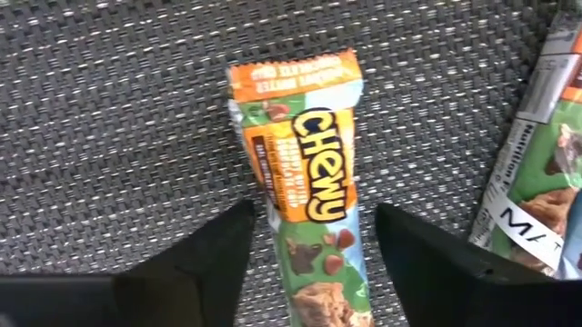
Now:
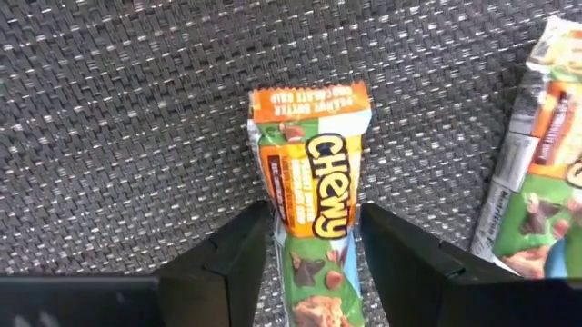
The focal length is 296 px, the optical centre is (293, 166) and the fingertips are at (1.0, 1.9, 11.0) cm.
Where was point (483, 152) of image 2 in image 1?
[507, 83]
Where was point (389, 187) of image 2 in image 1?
[395, 118]
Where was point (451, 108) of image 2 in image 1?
[474, 25]
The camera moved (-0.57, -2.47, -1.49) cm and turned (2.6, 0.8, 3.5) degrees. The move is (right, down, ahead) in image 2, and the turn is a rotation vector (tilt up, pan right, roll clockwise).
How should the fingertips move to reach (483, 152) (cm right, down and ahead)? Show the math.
Same point in image 1: (507, 83)
Lens distortion: small
Without the rotation = (507, 83) rotated by (-2.6, -0.8, -3.5) degrees = (493, 86)
Shift in y = 86 - 152 = -66 px
Pixels from centre = 86 - 166 = -80 px
Depth = (focal length × move down - pixels from centre × move ahead) / shift = (296 × (-2.47) - (-80) × (-1.49)) / (-66) = (-731.12 - 119.2) / (-66) = -850.32 / (-66) = 12.9 cm
Right of the camera = (x - centre x) × depth / focal length = (483 - 293) × 12.9 / 296 = 8.3 cm
Down from the camera = (y - centre y) × depth / focal length = (152 - 166) × 12.9 / 296 = -0.6 cm
Offset = (right, down, depth) - fingertips = (8.3, -0.6, 12.9) - (1.0, 1.9, 11.0) = (7.3, -2.5, 1.9) cm
Between the fingers? no
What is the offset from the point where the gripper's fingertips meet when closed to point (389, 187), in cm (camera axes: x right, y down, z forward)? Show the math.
Same point in image 1: (395, 118)
Lens distortion: small
Without the rotation = (395, 118) rotated by (-2.6, -0.8, -3.5) degrees = (387, 126)
Shift in y = 126 - 187 = -61 px
Pixels from centre = 126 - 166 = -40 px
Depth = (focal length × move down - pixels from centre × move ahead) / shift = (296 × (-2.47) - (-40) × (-1.49)) / (-61) = (-731.12 - 59.6) / (-61) = -790.72 / (-61) = 13.0 cm
Right of the camera = (x - centre x) × depth / focal length = (389 - 293) × 13.0 / 296 = 4.2 cm
Down from the camera = (y - centre y) × depth / focal length = (187 - 166) × 13.0 / 296 = 0.9 cm
Offset = (right, down, depth) - fingertips = (4.2, 0.9, 13.0) - (1.0, 1.9, 11.0) = (3.2, -1.0, 2.0) cm
Between the fingers? no
